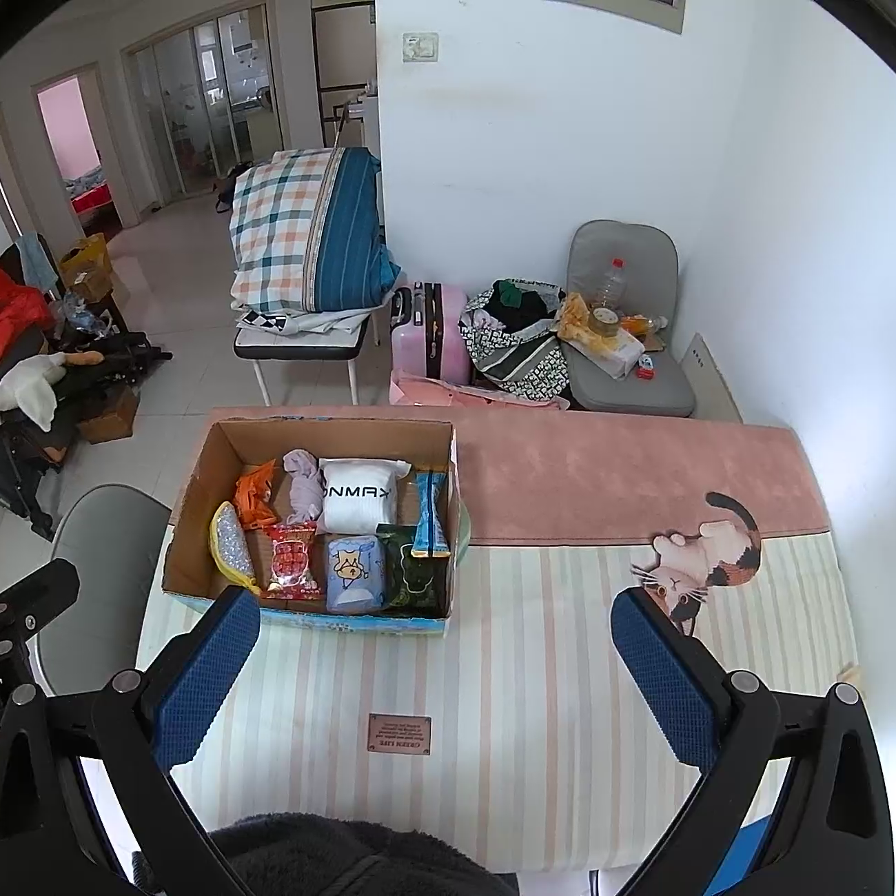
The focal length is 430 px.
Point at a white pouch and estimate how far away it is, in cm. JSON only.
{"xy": [362, 489], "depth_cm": 53.1}
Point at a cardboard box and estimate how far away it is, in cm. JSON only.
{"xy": [113, 421], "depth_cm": 147.9}
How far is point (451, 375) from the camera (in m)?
1.241
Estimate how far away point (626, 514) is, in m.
0.586
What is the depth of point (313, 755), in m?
0.409
